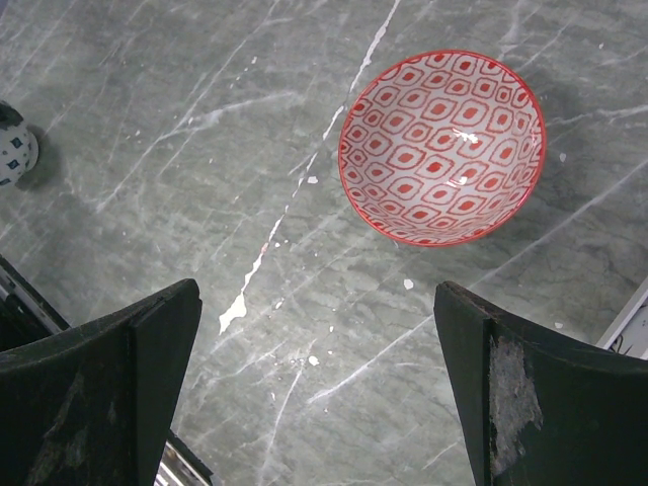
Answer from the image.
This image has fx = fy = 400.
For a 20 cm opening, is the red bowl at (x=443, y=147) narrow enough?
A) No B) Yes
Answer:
B) Yes
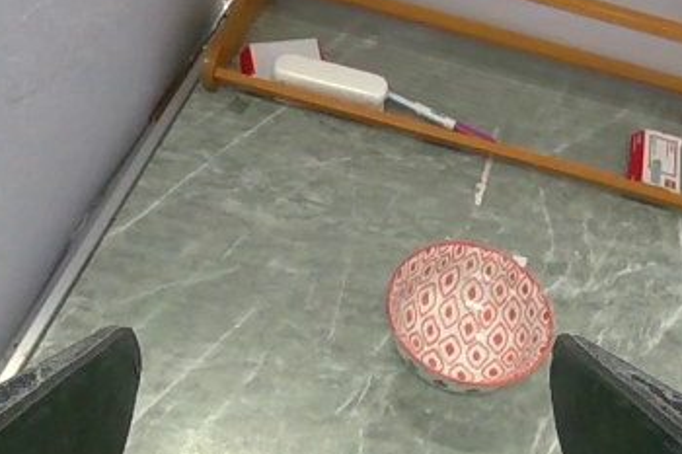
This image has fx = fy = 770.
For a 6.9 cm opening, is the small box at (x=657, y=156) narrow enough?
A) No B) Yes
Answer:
B) Yes
